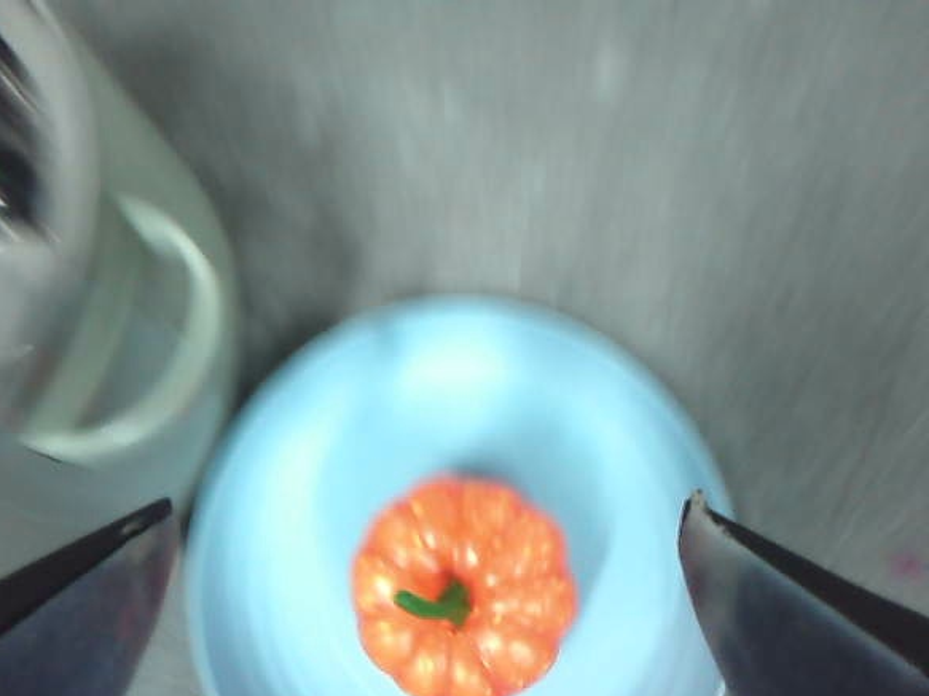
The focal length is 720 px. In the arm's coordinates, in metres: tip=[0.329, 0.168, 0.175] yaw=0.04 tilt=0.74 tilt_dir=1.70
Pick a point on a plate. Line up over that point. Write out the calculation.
Plate: at (419, 384)
Where the gripper would land: (454, 577)
Error right in the picture ~ -0.017 m
Error up in the picture ~ 0.085 m
Picture right, in the arm's axes = (cos(yaw), sin(yaw)) = (cos(0.04), sin(0.04)) = (0.999, 0.040)
Picture up, in the arm's axes = (-sin(yaw), cos(yaw)) = (-0.040, 0.999)
Move = error right * picture right + error up * picture up = -0.017 * (0.999, 0.040) + 0.085 * (-0.040, 0.999) = (-0.020, 0.084) m
New position = tip + move = (0.329, 0.168) + (-0.020, 0.084) = (0.309, 0.252) m
Length of the move = sqrt((-0.020)**2 + 0.084**2) = 0.086 m
Lined up to begin with (within 0.02 m)? 0.086 >= 0.02, so no
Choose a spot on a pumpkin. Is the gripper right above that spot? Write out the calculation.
Pumpkin: at (462, 591)
Where the gripper would land: (454, 577)
Error right in the picture ~ 0.003 m
Error up in the picture ~ -0.004 m
Picture right, in the arm's axes = (cos(yaw), sin(yaw)) = (cos(0.04), sin(0.04)) = (0.999, 0.040)
Picture up, in the arm's axes = (-sin(yaw), cos(yaw)) = (-0.040, 0.999)
Move = error right * picture right + error up * picture up = 0.003 * (0.999, 0.040) + (-0.004) * (-0.040, 0.999) = (0.003, -0.004) m
New position = tip + move = (0.329, 0.168) + (0.003, -0.004) = (0.332, 0.164) m
Length of the move = sqrt(0.003**2 + (-0.004)**2) = 0.005 m
Lined up (within 0.02 m)? 0.005 < 0.02, so yes
